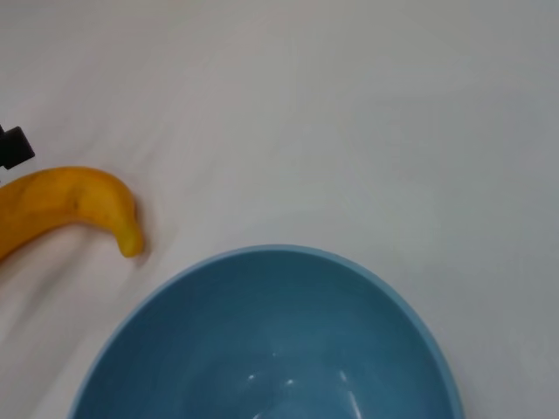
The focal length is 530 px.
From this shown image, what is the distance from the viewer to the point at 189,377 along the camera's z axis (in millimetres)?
239

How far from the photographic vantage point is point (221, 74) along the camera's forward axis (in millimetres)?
402

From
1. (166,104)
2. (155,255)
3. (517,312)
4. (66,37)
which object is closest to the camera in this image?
(517,312)

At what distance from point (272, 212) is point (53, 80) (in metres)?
0.296

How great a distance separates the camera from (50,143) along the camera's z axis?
43.2 cm

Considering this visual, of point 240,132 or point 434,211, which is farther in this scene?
point 240,132

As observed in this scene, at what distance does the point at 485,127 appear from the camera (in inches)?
11.40

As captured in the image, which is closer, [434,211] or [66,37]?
[434,211]

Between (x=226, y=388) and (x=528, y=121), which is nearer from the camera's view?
(x=226, y=388)

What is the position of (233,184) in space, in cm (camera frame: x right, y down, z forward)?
(-3.3, -1.7, 33.3)

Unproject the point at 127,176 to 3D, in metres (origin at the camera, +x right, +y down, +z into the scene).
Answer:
(-0.111, -0.024, 0.374)

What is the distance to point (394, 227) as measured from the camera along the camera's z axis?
0.274 m

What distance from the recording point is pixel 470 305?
0.781ft

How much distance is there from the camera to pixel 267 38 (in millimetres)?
407

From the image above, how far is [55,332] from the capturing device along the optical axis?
31.6cm

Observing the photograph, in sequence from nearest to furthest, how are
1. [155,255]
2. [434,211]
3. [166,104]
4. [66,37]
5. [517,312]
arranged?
[517,312] → [434,211] → [155,255] → [166,104] → [66,37]

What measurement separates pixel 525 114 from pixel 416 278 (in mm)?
111

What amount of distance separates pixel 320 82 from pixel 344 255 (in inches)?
5.43

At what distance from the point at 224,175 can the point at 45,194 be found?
4.74 inches

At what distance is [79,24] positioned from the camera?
0.532 metres

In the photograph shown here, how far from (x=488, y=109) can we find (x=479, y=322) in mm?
126

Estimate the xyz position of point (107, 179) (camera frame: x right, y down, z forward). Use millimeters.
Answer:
(-116, -20, 347)

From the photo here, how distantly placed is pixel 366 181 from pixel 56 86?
12.77 inches
